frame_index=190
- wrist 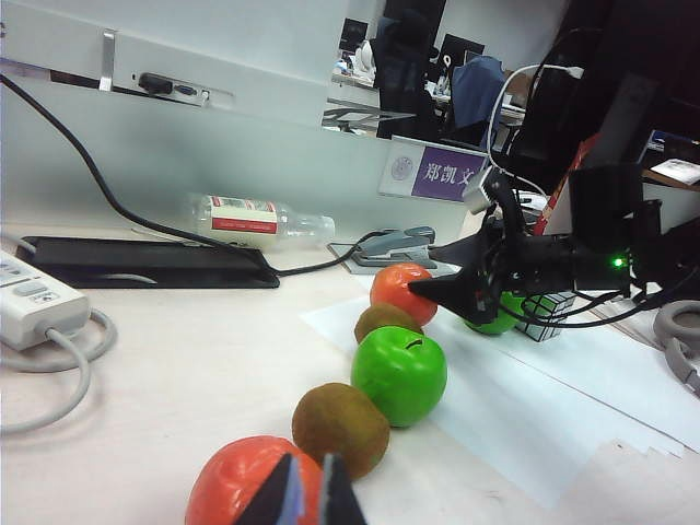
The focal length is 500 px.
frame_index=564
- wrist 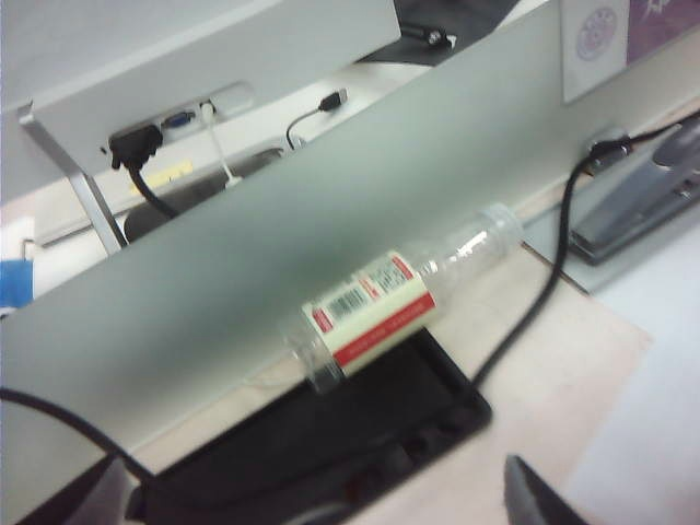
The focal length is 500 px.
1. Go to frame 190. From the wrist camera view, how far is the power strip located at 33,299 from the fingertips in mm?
378
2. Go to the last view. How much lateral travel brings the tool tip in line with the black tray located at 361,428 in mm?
9 right
